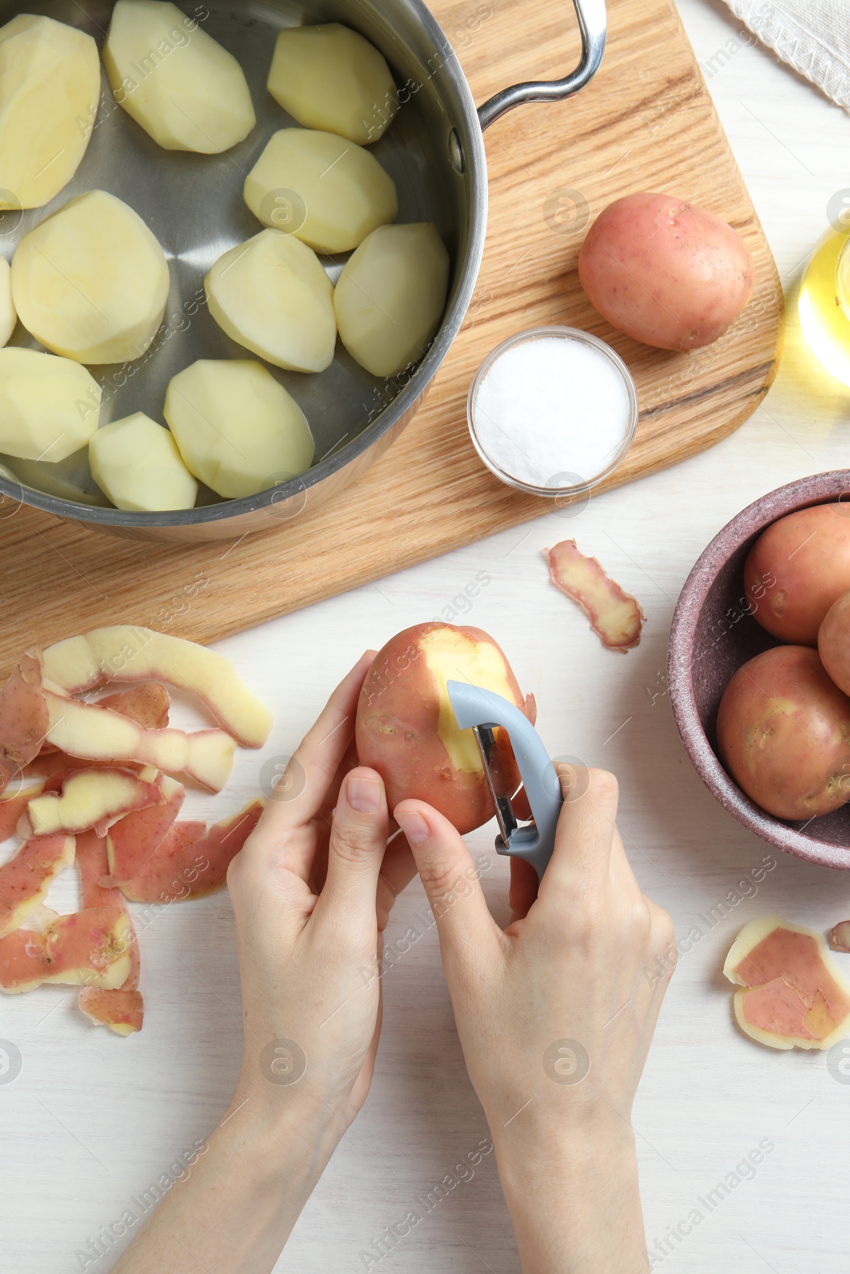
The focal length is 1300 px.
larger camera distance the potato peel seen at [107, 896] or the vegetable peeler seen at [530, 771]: The potato peel.
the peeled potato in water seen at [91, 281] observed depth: 47.9 centimetres.
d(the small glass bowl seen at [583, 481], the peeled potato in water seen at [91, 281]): 19.8 centimetres.
